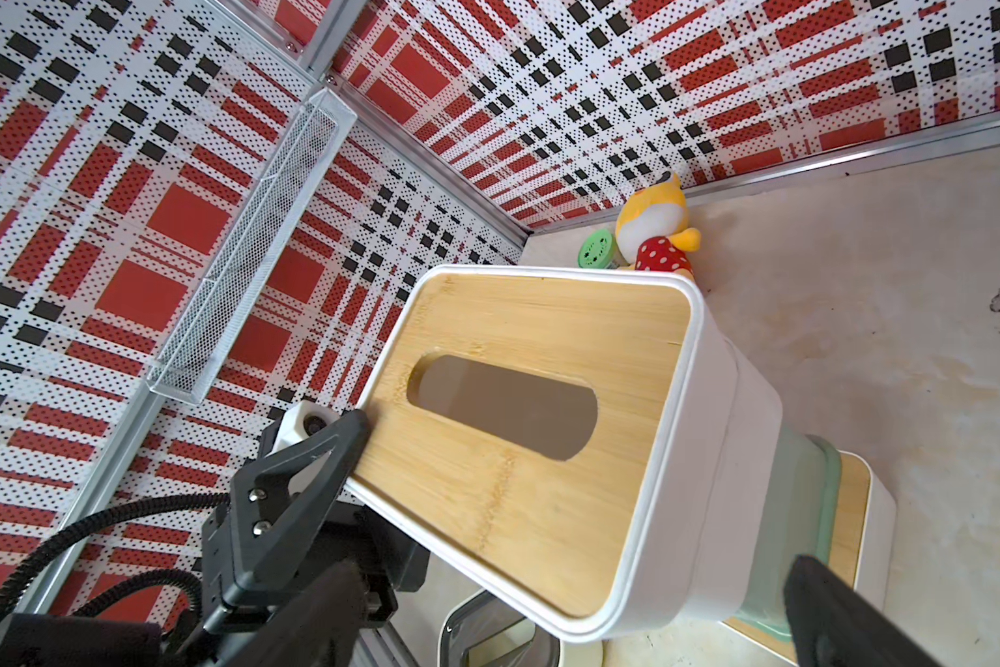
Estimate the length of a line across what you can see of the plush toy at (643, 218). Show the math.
Actual size ~ 9.3 cm
Endpoints: (619, 215), (688, 226)
Size in pixels = sqrt((688 - 619)**2 + (226 - 215)**2) = 70 px
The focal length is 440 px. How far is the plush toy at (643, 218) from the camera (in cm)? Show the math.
Distance from the camera = focal length * actual size / size in pixels = 440 * 9.3 / 70 = 58.5 cm
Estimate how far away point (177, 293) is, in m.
0.620
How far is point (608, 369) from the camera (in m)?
0.175
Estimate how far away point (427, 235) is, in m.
0.865
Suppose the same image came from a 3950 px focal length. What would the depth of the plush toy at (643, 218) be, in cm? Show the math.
Distance from the camera = focal length * actual size / size in pixels = 3950 * 9.3 / 70 = 524.8 cm
